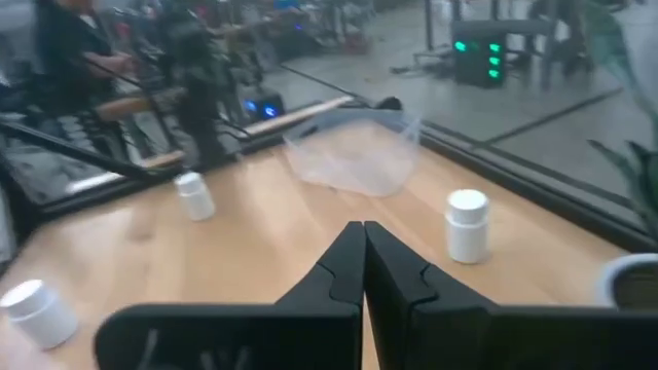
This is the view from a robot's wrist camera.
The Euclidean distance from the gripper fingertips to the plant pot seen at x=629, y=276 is 219 mm.
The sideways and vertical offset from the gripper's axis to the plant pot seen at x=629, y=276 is 186 mm right and 75 mm down.
